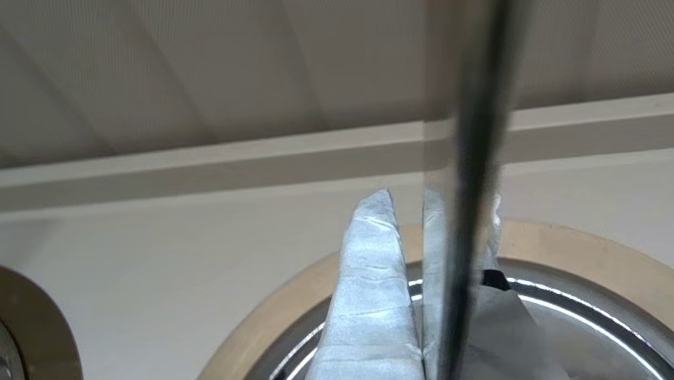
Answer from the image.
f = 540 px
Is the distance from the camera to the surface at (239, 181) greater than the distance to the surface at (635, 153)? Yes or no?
Yes.
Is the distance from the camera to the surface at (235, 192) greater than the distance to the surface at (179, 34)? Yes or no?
Yes.
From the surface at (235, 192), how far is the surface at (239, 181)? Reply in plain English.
They're about 0.9 cm apart.
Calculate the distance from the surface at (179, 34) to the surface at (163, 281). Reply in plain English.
Close to 13.3 cm.
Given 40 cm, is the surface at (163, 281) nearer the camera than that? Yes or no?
Yes.
